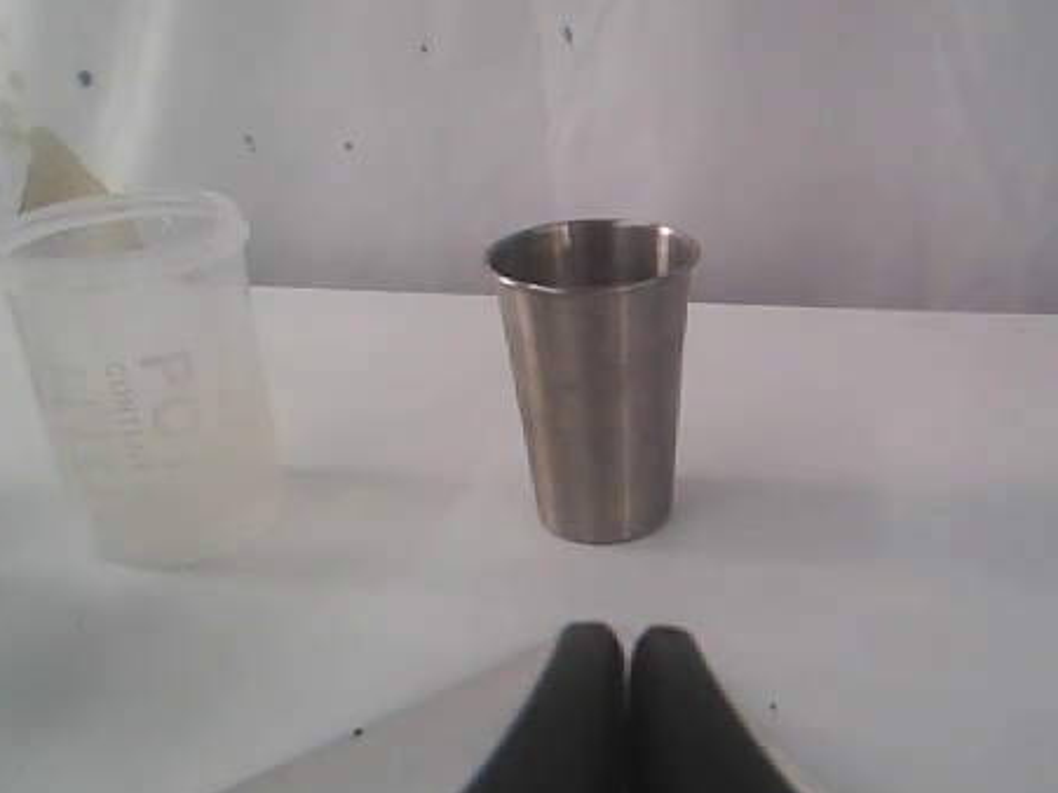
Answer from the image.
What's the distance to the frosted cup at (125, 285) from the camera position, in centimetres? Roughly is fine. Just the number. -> 44
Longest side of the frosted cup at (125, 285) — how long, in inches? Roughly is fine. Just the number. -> 6
